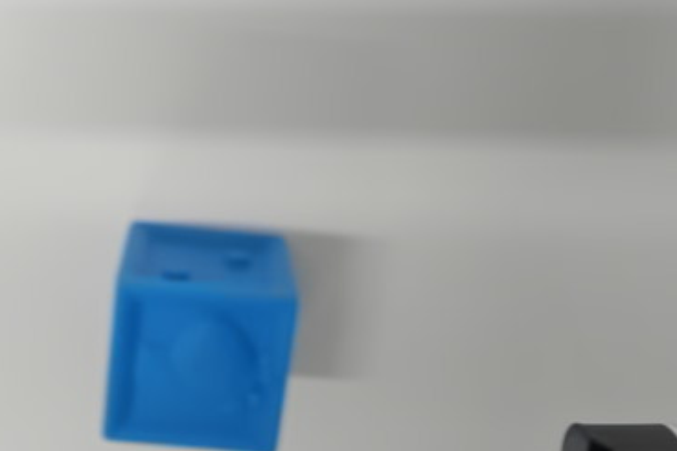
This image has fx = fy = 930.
the blue cube width: 2.0 inches
the blue cube estimated length: 2.9 inches
the blue cube depth estimate: 10.6 inches
